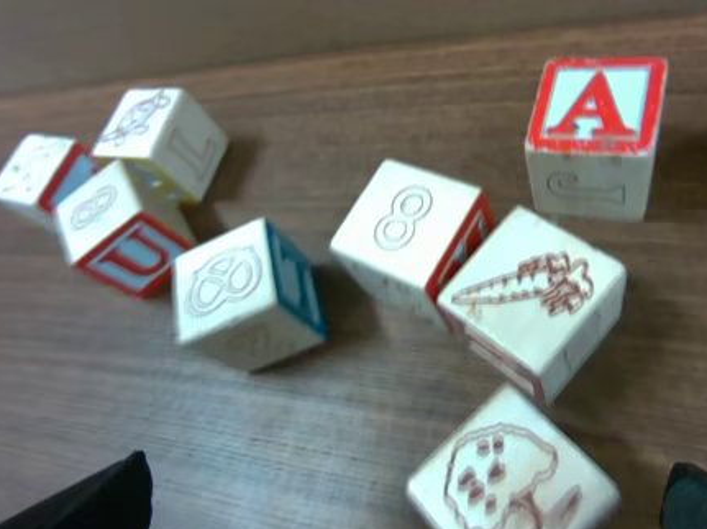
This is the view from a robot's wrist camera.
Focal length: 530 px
Quick one: is the gripper right or left of the cube near [594, 133] in the frame?

left

Which side of the frame should the letter blocks near [533, 311] be slid toward to align with the gripper?

left

Does the cube near [594, 133] need to move down or up in the image so that it reaches the letter blocks near [533, 311]?

down

